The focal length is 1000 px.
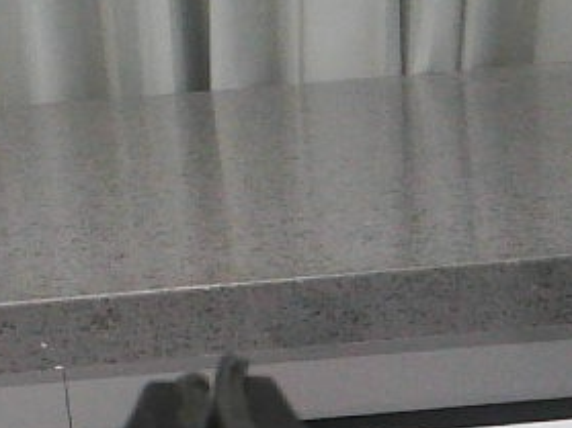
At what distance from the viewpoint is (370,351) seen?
0.541m

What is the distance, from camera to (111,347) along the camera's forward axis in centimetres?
52.1

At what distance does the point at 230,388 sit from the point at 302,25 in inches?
41.12

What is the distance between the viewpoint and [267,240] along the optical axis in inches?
23.02

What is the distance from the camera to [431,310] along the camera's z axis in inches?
21.05

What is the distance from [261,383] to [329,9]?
3.392 feet

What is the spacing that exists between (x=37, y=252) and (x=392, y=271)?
0.211 metres

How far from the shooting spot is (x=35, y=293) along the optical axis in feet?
1.700

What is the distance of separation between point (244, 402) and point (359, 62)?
104.6cm

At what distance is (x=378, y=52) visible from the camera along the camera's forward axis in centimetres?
113.3

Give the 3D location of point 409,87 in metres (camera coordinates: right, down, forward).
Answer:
(0.127, -0.132, 1.058)

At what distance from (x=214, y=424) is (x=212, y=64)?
3.384 feet

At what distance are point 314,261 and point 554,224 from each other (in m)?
0.143

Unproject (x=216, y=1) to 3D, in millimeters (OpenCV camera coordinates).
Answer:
(-77, -234, 1102)

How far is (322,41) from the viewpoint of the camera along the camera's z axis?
3.728 feet

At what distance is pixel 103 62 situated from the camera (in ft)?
3.763

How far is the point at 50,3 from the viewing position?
108.7 centimetres

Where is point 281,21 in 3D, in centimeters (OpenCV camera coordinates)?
(-0.5, -22.0, 115.0)
